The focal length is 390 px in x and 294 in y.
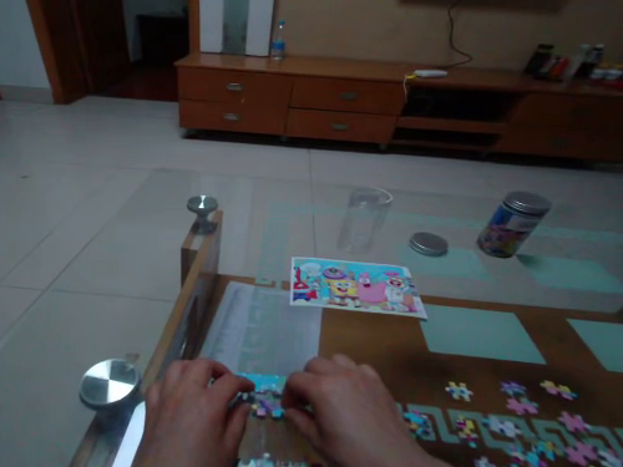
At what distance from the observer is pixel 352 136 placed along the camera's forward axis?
1.744 metres

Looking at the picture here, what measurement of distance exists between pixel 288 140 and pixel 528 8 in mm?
1249

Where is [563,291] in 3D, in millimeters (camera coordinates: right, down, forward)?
(376, 109, 675)

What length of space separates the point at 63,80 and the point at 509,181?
233.7 cm

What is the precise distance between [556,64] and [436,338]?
6.940ft

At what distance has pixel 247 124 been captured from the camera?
1619mm

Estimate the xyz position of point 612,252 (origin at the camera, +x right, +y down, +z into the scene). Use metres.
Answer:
(0.955, 0.065, 1.430)

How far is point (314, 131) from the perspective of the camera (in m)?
1.700

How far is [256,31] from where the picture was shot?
156.2 centimetres

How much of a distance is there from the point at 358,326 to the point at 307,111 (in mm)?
1143

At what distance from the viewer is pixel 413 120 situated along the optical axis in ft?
5.501

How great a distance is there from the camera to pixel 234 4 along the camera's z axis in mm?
1480

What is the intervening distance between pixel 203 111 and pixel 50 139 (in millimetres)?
745

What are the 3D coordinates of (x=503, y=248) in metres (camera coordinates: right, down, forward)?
(0.266, 0.023, 0.605)

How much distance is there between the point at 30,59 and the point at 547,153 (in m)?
2.605

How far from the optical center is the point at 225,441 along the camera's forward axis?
0.974 ft

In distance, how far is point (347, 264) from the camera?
553mm

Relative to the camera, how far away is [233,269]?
3.056ft
